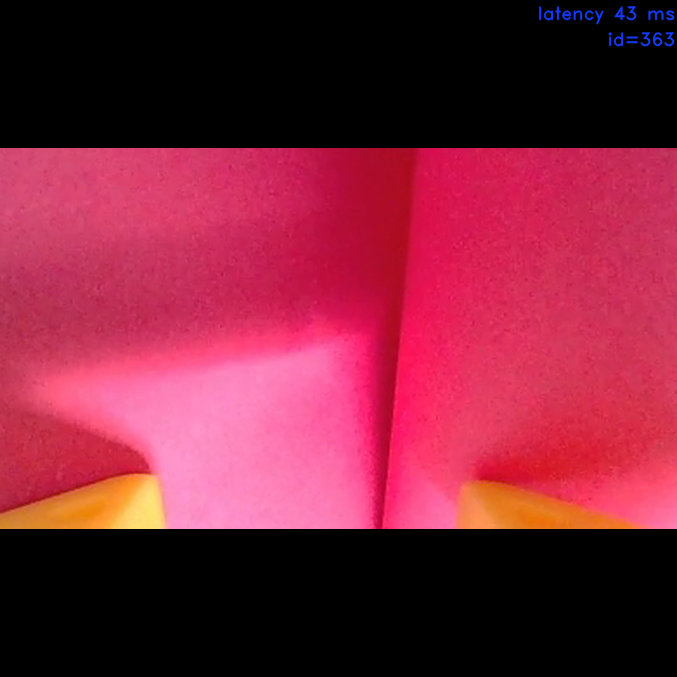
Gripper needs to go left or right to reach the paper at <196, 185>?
left

